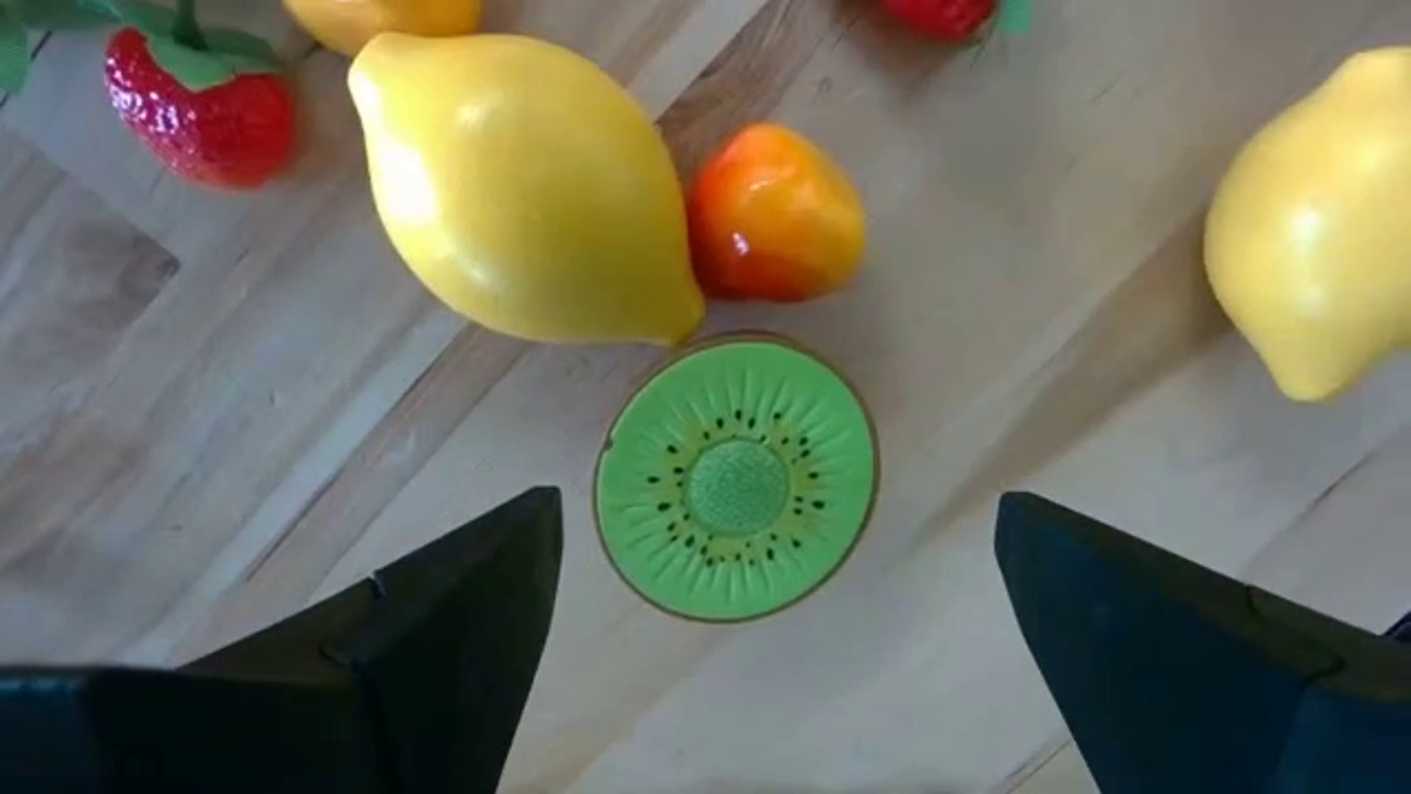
[request] Not the length, the width: how wide is the brownish-green kiwi at column 737, row 464? I need it in cm.
[reply] The brownish-green kiwi at column 737, row 464: about 5.0 centimeters.
[request] I'd like to know which is nearer the camera: the yellow lemon at column 525, row 186 or the brownish-green kiwi at column 737, row 464.
[reply] The closer one is the yellow lemon.
